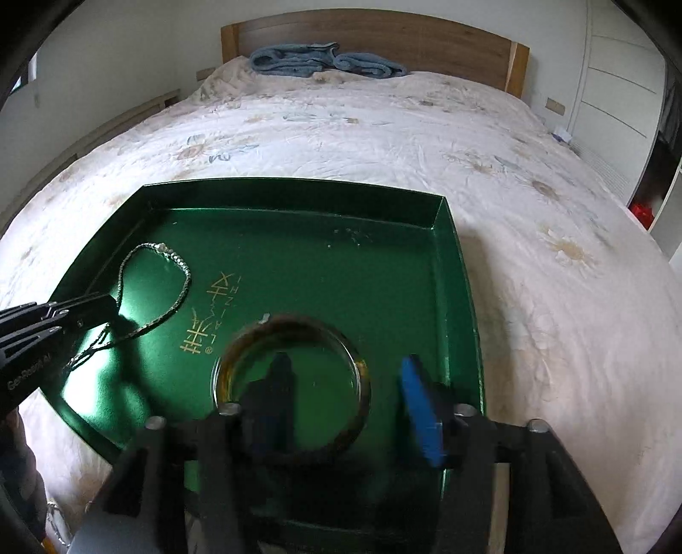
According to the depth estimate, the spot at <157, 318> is 14.2 cm from the camera.
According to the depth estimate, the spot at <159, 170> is 30.3 cm from the camera.
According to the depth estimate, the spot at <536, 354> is 13.3 cm from the camera.
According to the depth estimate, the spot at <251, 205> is 21.4 cm from the camera.
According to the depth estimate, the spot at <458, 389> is 11.4 cm from the camera.
